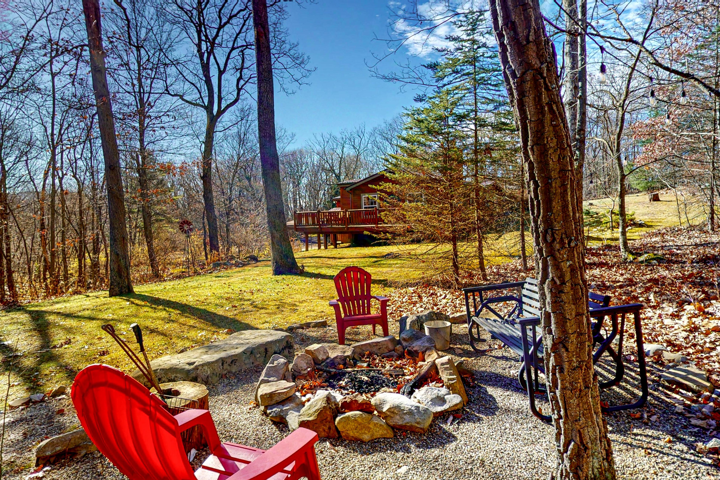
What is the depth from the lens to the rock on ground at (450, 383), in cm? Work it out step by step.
Edge pixels: (441, 357), (465, 404)
Physical size across the line of sight ≈ 43.8 cm
Size in pixels = √((465 - 441)² + (404 - 357)²) = 53 px
Focal length ≈ 360 px
Distance = focal length × physical size / size in pixels = 360 × 43.8 / 53 = 297.5 cm
